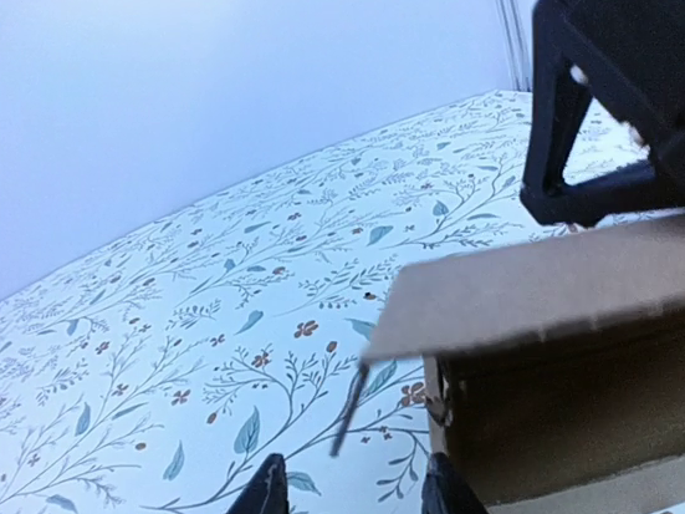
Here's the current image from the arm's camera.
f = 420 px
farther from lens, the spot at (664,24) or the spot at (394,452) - The spot at (394,452).
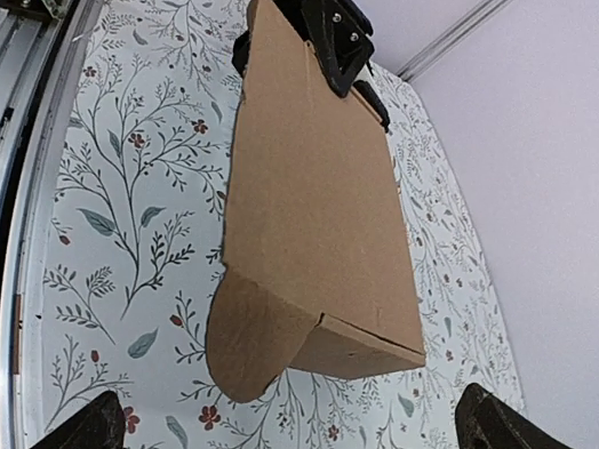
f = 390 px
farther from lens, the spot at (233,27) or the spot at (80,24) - The spot at (233,27).
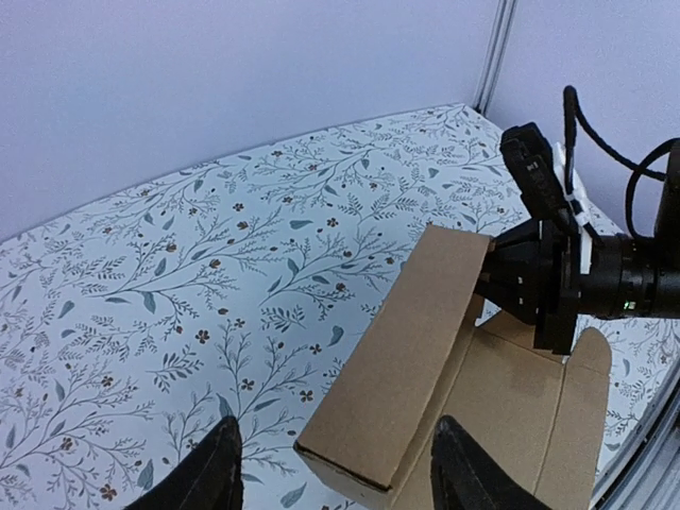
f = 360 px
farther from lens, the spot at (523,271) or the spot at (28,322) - The spot at (28,322).
